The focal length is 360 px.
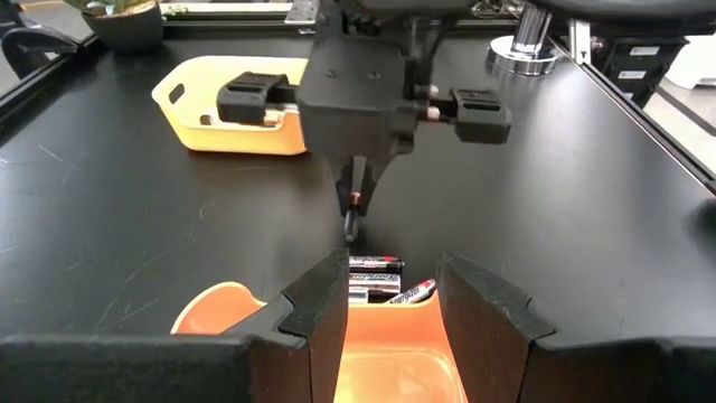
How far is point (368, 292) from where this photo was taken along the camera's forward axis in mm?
256

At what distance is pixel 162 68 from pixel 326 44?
19.43 inches

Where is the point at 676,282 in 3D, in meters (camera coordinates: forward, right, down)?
(0.278, 0.245, 0.059)

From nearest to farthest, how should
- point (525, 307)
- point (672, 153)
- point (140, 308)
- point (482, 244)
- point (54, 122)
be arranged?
point (525, 307) → point (140, 308) → point (482, 244) → point (672, 153) → point (54, 122)

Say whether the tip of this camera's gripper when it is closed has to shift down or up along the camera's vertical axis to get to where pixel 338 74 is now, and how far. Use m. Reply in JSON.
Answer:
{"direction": "up", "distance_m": 0.082}

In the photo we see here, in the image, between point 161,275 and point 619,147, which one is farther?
point 619,147

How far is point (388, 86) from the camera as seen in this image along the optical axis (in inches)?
6.61

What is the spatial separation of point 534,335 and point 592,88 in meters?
0.577

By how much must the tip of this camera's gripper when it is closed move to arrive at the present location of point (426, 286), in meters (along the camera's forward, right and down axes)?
(0.146, 0.036, 0.037)

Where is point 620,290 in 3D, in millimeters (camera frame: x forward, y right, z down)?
(273, 197, 64)

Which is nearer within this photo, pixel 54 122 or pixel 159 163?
pixel 159 163

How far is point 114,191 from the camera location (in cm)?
35.5

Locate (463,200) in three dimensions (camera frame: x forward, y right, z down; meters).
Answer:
(0.345, 0.098, -0.005)

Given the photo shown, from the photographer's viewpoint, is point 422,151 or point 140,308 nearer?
point 140,308

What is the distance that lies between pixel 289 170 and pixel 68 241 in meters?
0.202

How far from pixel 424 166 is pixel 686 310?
0.240m

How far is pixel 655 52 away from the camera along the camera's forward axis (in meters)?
0.678

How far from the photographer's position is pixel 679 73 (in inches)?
98.04

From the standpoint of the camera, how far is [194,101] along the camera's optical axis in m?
0.422

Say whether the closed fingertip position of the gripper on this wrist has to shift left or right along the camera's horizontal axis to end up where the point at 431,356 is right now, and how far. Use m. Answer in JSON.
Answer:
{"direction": "right", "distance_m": 0.031}

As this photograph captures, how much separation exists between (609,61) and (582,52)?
163 mm

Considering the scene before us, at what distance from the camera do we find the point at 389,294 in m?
0.258

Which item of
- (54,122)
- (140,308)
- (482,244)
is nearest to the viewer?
(140,308)

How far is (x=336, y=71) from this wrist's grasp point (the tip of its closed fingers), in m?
0.109

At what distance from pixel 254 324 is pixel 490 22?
0.761 meters

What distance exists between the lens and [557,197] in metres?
0.348

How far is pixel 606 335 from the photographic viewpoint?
0.248 meters
